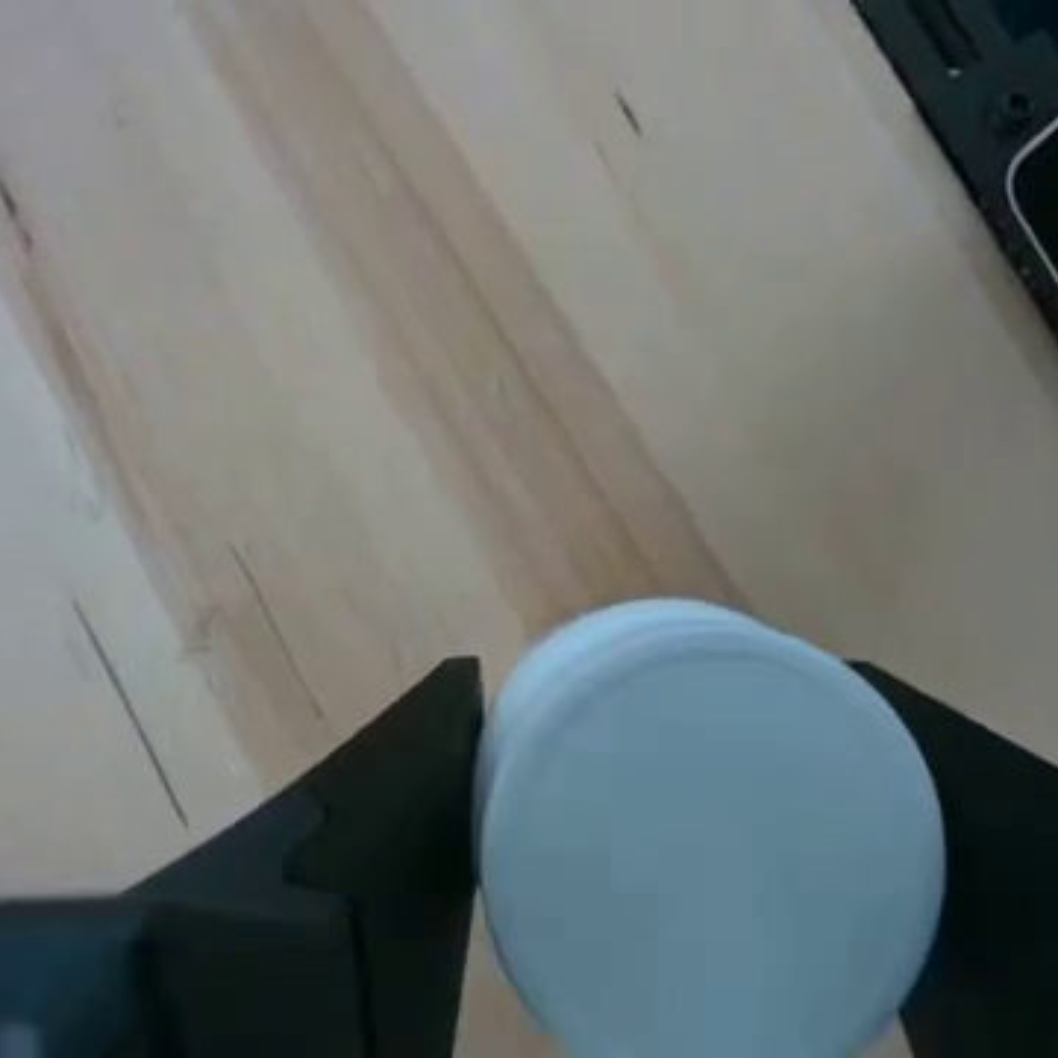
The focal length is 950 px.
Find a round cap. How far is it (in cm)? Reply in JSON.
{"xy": [712, 824], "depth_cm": 7.5}
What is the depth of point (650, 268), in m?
0.149
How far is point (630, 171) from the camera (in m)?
0.151
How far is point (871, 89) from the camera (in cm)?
15.5
